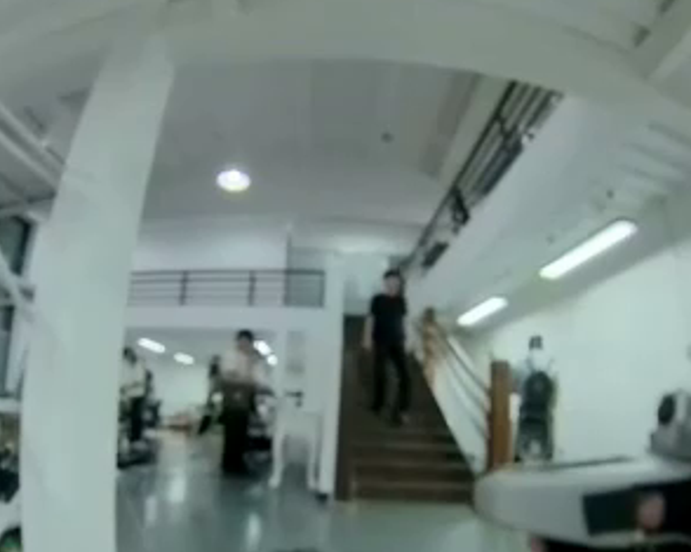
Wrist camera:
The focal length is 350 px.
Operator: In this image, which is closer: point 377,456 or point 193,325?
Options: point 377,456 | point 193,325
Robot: point 377,456
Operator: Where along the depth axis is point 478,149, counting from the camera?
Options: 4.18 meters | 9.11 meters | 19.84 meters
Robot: 4.18 meters
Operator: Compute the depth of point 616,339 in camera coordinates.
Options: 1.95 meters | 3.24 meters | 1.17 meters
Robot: 3.24 meters
